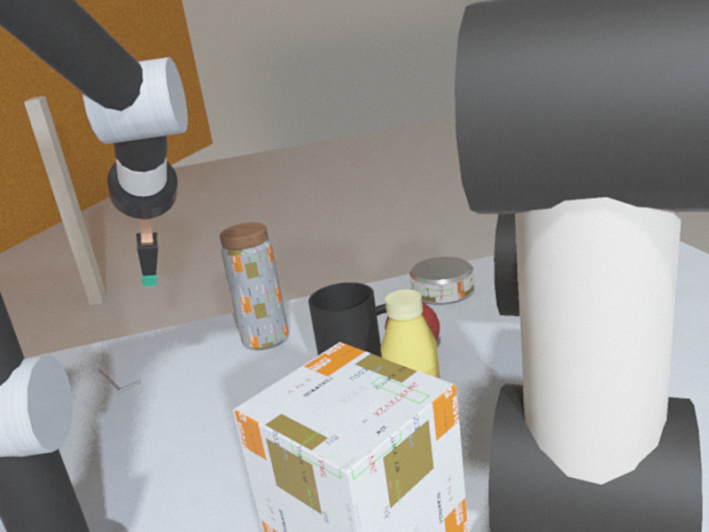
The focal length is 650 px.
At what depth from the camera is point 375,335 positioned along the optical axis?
25.76 inches

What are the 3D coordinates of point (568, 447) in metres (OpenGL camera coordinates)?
(0.109, -0.092, -0.331)

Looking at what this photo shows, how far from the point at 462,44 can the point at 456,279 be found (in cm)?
58.7

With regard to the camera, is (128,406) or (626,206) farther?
(128,406)

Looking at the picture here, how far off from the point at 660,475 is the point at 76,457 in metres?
0.54

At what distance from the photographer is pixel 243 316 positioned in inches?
30.61

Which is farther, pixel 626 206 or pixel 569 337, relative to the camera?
pixel 569 337

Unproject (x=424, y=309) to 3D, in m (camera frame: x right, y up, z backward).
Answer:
(0.077, -0.048, -0.722)

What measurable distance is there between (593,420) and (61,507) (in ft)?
1.12

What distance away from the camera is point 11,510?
0.41 meters

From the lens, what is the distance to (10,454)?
39.6 cm

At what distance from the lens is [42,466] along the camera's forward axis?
16.29 inches

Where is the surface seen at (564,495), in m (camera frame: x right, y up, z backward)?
(0.109, -0.119, -0.339)

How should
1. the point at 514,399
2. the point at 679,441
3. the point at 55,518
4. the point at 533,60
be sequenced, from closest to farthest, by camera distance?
the point at 533,60 → the point at 679,441 → the point at 514,399 → the point at 55,518

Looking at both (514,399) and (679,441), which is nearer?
(679,441)

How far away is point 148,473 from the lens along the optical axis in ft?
2.00

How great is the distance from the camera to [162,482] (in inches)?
23.35

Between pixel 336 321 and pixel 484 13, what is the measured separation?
40.0 cm

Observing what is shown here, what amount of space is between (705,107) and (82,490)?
0.59 metres

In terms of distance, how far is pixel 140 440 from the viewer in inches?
25.91

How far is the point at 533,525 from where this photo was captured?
348mm

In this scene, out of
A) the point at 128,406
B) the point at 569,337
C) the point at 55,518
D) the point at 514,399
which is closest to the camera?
the point at 569,337

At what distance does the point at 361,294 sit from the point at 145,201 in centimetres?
23.4
